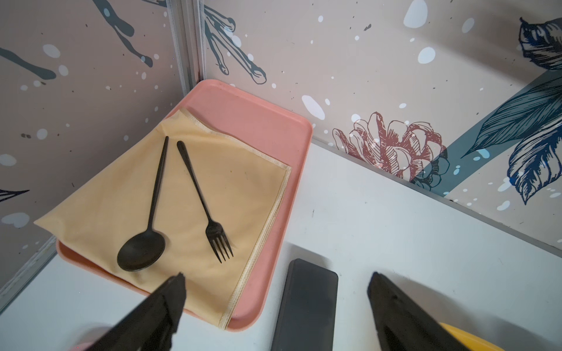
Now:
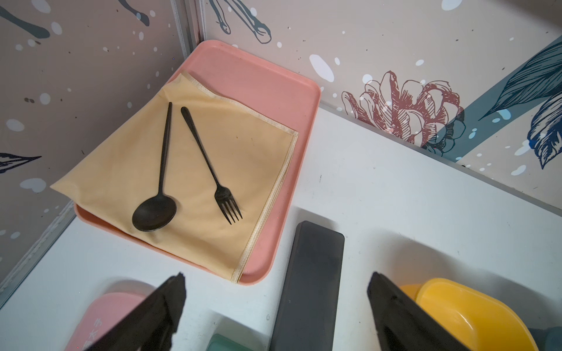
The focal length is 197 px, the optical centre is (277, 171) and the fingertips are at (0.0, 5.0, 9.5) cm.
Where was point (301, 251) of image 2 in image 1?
[294, 292]
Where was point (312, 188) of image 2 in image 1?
[304, 223]
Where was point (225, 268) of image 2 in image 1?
[213, 312]
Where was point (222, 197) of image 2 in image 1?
[214, 233]
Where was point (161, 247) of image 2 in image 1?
[145, 288]
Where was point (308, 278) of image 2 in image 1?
[300, 323]
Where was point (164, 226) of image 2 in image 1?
[150, 265]
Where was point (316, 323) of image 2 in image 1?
out of view
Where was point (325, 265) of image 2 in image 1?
[318, 307]
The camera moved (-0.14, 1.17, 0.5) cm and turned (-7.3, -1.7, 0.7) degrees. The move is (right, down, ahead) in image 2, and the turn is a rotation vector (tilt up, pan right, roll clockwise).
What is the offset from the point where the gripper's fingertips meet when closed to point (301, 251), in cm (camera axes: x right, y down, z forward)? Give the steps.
Match in image 1: (294, 292)
Lens distortion: small
With the camera's turn undone = (294, 292) rotated by (7.3, 1.7, -0.7) degrees = (300, 260)
Parallax in y = 260 - 251 = 9 px, too small to triangulate
Depth by eye ~ 26.9 cm
Right of the camera ~ 3.3 cm
Down from the camera ~ 10.2 cm
Offset = (right, down, depth) - fingertips = (3.3, 10.2, 26.9) - (0.0, 5.0, 9.5) = (3.3, 5.2, 17.4) cm
Between the fingers? no
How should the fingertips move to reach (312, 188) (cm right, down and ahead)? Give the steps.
Match in image 1: (304, 223)
Lens distortion: small
With the camera's turn undone = (304, 223) rotated by (7.3, 1.7, -0.7) degrees = (310, 197)
Parallax in y = 197 - 188 = 9 px, too small to triangulate
Depth by eye ~ 33.4 cm
Right of the camera ~ 5.9 cm
Down from the camera ~ 2.7 cm
Offset = (right, down, depth) - fingertips = (5.9, 2.7, 33.4) - (0.0, 5.0, 9.5) = (5.9, -2.3, 23.9) cm
Between the fingers? no
